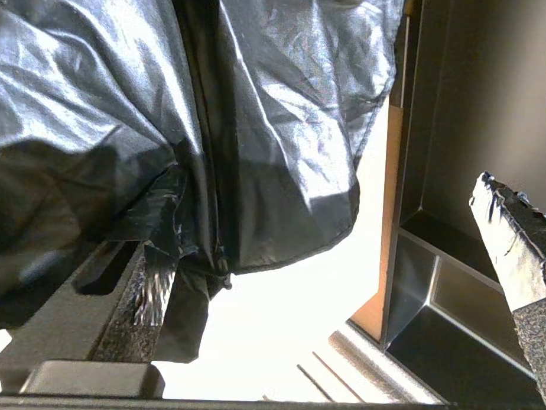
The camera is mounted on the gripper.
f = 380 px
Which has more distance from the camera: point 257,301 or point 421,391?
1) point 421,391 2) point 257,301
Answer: 1) point 421,391
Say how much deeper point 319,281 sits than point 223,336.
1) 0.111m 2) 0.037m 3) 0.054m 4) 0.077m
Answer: 4) 0.077m
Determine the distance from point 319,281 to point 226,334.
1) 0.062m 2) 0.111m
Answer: 2) 0.111m
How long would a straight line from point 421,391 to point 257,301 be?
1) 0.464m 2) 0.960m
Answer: 1) 0.464m
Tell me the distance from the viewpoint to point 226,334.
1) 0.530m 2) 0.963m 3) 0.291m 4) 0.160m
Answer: 3) 0.291m
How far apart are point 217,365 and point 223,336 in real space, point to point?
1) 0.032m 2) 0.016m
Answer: 1) 0.032m
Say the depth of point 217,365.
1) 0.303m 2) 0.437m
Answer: 1) 0.303m
